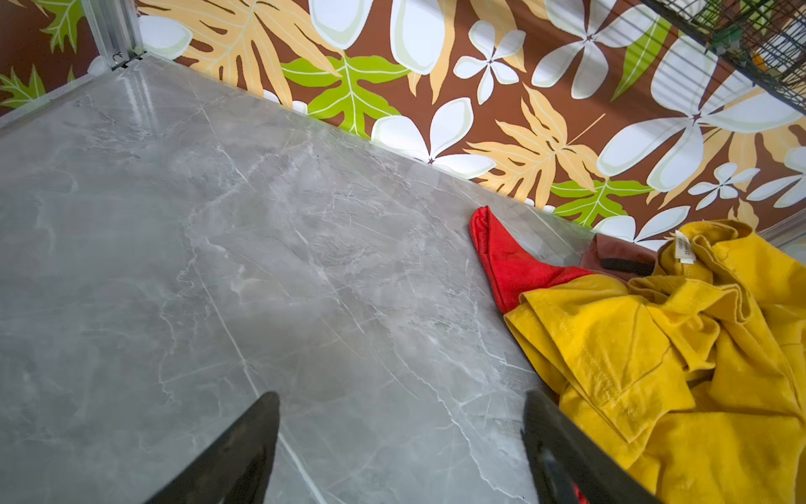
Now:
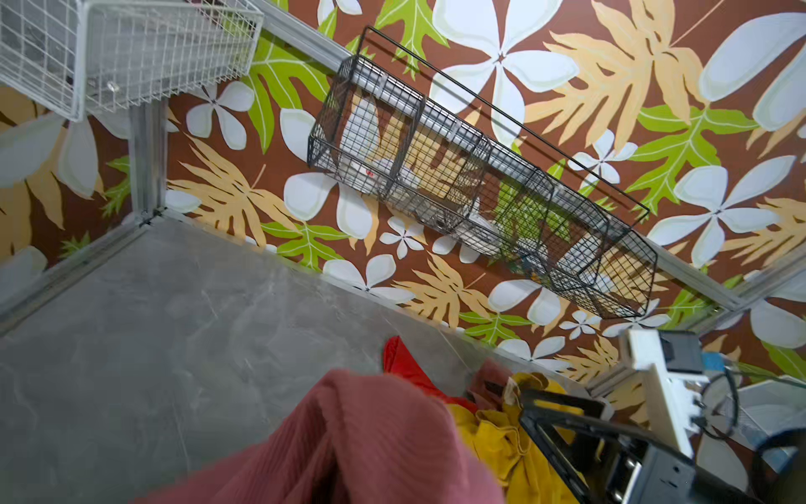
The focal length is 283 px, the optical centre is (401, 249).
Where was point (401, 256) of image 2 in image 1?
[482, 99]
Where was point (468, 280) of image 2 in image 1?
[575, 129]
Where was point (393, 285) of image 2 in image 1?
[467, 150]
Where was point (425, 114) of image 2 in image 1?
out of view
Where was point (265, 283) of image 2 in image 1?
[302, 144]
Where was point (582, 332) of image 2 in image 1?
[718, 196]
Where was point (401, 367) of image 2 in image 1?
[497, 244]
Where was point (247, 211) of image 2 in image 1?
[259, 42]
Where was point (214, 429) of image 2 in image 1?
[272, 318]
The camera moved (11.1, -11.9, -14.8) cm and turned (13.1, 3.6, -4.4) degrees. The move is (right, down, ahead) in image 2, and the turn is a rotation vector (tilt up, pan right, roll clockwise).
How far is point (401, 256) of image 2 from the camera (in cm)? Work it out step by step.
Same point in image 1: (482, 99)
Lens distortion: small, but non-square pixels can throw off triangulation
Estimated depth ≈ 63.3 cm
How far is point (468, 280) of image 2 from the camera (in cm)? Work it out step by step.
Same point in image 1: (575, 129)
Lens distortion: small, but non-square pixels can throw off triangulation
Estimated depth ≈ 66.0 cm
